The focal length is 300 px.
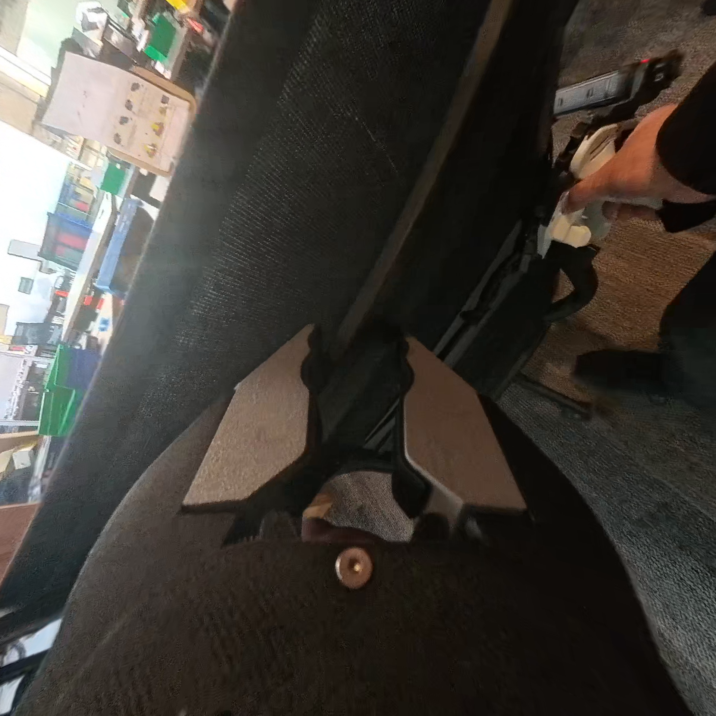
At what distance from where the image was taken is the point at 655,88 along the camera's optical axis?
0.26 metres

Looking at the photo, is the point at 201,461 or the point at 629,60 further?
the point at 629,60

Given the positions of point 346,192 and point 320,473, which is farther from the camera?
point 320,473

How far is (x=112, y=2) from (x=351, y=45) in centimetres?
716.9

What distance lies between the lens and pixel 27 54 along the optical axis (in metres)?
4.84

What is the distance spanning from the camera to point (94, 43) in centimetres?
355.9

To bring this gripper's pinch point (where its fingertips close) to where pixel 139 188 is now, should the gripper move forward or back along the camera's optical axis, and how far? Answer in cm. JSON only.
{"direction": "forward", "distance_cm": 207.7}

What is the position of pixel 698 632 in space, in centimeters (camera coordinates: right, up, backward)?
(70.1, -56.5, -61.8)

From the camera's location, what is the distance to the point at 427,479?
0.222 ft

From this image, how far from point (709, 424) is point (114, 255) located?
1.67 meters

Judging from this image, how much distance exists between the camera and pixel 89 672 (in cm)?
4.0

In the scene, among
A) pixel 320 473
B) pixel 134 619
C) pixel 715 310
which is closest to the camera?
pixel 134 619

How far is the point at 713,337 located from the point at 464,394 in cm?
36.4

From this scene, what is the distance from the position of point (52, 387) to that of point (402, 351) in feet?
4.57

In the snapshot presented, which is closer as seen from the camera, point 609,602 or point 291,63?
point 609,602

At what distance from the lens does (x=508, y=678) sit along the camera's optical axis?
0.04m

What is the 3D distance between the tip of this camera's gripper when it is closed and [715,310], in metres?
0.36

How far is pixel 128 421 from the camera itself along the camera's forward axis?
0.390 feet

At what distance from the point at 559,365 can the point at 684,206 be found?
74.7 cm

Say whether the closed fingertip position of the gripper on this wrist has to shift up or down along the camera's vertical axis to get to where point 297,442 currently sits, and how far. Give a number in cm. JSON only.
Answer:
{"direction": "down", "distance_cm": 3.7}

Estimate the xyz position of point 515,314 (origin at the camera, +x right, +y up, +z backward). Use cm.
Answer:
(25.4, 7.0, -48.4)

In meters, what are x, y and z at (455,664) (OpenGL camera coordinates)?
(0.013, -0.041, -0.040)

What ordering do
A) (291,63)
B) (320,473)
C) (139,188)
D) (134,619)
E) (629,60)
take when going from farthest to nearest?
(139,188), (629,60), (320,473), (291,63), (134,619)

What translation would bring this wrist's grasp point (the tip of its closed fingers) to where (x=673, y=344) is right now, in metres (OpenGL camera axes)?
(0.387, 0.001, -0.216)

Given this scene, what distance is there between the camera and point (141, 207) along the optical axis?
3.338 feet

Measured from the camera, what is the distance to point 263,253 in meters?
0.12

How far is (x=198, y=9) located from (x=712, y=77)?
2919 mm
